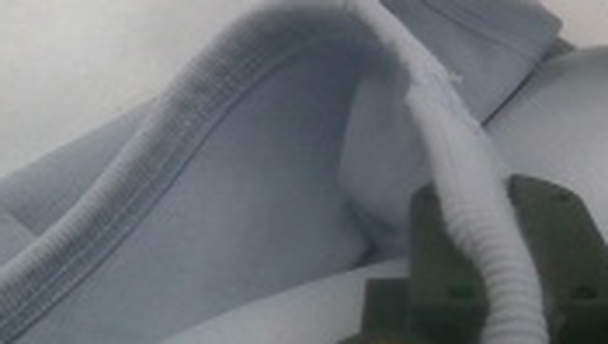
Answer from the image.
depth from camera for point (237, 147)
[a] 17 cm [b] 11 cm [c] 7 cm
[a] 17 cm

Taking 5 cm as the threshold, is point (470, 251) beyond it from the camera?
[a] No [b] Yes
[b] Yes

How long would a straight line from point (105, 158) to point (237, 147) be?
[a] 23 cm [b] 5 cm [c] 3 cm [d] 11 cm
[b] 5 cm

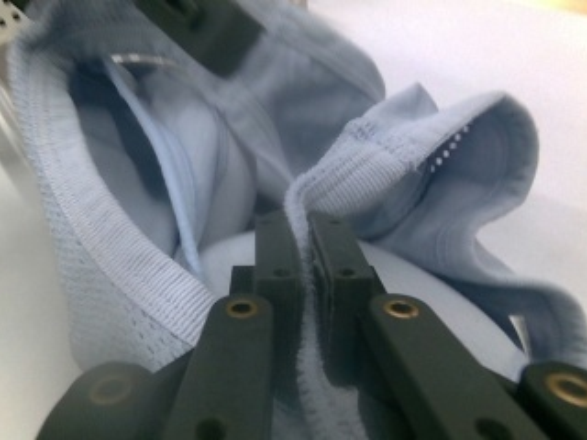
depth from camera for point (26, 114)
[a] 10 cm [b] 5 cm
[a] 10 cm

Taking 30 cm as the threshold, is point (232, 68) beyond it from the camera?
[a] No [b] Yes
[a] No

How long would a straight line from point (222, 358) to point (422, 220) be?
[a] 19 cm [b] 13 cm
[b] 13 cm

